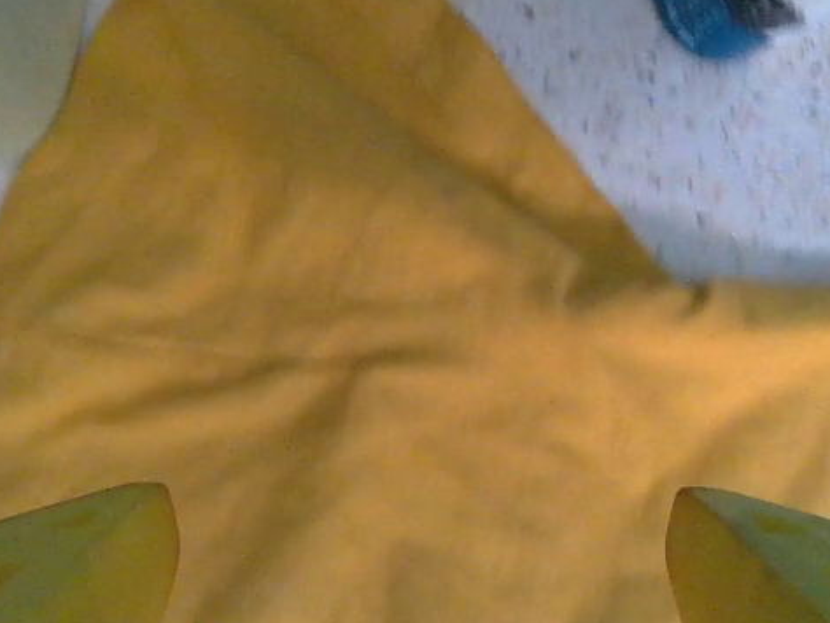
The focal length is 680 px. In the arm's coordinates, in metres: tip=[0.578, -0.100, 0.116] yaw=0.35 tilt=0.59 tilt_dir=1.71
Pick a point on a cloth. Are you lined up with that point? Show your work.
Cloth: at (419, 527)
Where the gripper would land: (372, 434)
Error right in the image ≈ 0.013 m
Error up in the image ≈ -0.026 m
Image right, in the arm's axes = (cos(yaw), sin(yaw)) = (cos(0.35), sin(0.35)) = (0.939, 0.343)
Image up, in the arm's axes = (-sin(yaw), cos(yaw)) = (-0.343, 0.939)
Move = error right * image right + error up * image up = 0.013 * (0.939, 0.343) + (-0.026) * (-0.343, 0.939) = (0.021, -0.020) m
Target = tip + move = (0.578, -0.100) + (0.021, -0.020) = (0.599, -0.120) m
Length of the move = sqrt(0.021^2 + (-0.020)^2) = 0.029 m
Lined up (within 0.02 m)? 0.029 >= 0.02, so no
